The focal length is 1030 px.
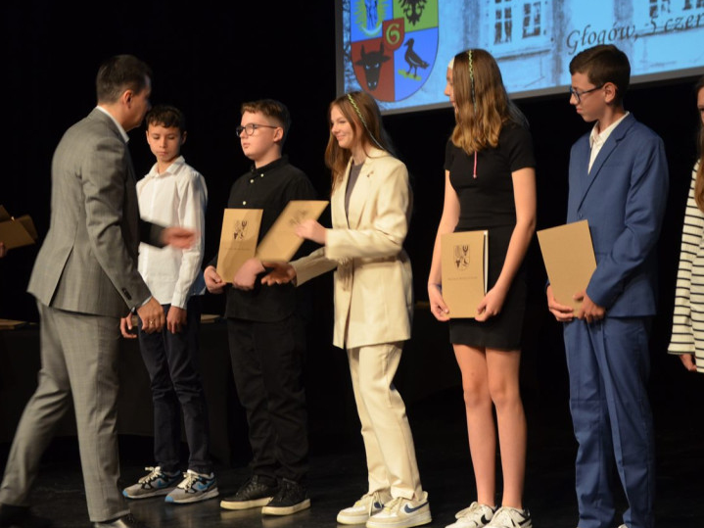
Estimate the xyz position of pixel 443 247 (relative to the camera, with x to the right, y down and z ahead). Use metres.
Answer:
(0.29, -0.05, 3.26)

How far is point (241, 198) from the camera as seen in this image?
3.79m

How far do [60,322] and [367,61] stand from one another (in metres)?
3.35

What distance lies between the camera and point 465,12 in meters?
5.59

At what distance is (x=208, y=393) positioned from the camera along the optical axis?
4.61 meters

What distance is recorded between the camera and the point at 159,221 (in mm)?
3988

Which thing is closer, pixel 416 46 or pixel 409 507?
pixel 409 507

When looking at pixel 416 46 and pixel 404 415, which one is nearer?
pixel 404 415

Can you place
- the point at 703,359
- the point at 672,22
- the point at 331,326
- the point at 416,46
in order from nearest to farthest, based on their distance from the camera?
the point at 703,359
the point at 672,22
the point at 416,46
the point at 331,326

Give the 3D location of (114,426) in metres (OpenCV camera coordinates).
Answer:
(-0.74, 0.51, 3.23)

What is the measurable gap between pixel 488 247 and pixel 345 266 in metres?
0.54

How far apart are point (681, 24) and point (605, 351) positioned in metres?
2.49

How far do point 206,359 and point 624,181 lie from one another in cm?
233

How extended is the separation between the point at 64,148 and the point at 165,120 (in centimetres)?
84

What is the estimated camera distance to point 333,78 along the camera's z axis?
7390 millimetres

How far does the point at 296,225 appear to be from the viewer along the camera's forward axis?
341 cm

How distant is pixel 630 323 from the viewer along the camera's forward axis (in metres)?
2.85

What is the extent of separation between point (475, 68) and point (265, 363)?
4.28 feet

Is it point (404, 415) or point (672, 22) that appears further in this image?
point (672, 22)

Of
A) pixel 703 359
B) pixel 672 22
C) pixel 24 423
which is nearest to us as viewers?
pixel 703 359

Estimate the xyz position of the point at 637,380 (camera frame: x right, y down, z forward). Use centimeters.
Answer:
(80, 33, 286)

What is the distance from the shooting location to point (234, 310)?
3.74 m

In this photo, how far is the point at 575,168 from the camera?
3.01 m
